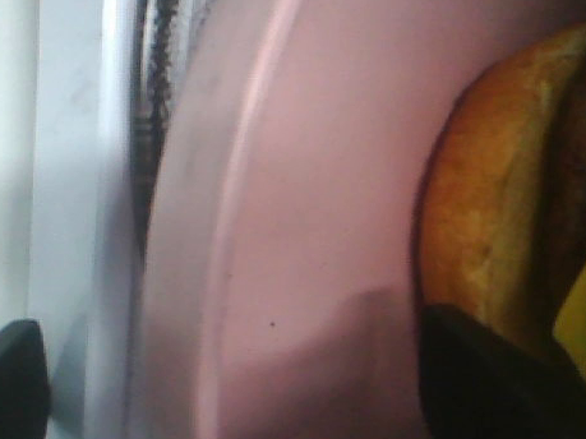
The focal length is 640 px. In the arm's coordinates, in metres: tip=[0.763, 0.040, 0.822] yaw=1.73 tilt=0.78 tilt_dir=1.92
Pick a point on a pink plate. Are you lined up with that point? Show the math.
Pink plate: at (356, 18)
Spot straight below the gripper: (229, 356)
Error right in the picture ≈ 0.027 m
Error up in the picture ≈ 0.062 m
Picture right, in the arm's axes = (cos(yaw), sin(yaw)) = (cos(1.73), sin(1.73)) = (-0.159, 0.987)
Picture up, in the arm's axes = (-sin(yaw), cos(yaw)) = (-0.987, -0.159)
Move = error right × picture right + error up × picture up = 0.027 × (-0.159, 0.987) + 0.062 × (-0.987, -0.159) = (-0.065, 0.017) m
Target = tip + move = (0.763, 0.040) + (-0.065, 0.017) = (0.698, 0.057) m
Length of the move = √((-0.065)² + 0.017²) = 0.067 m
Lined up (within 0.02 m)? 0.067 ≥ 0.02, so no
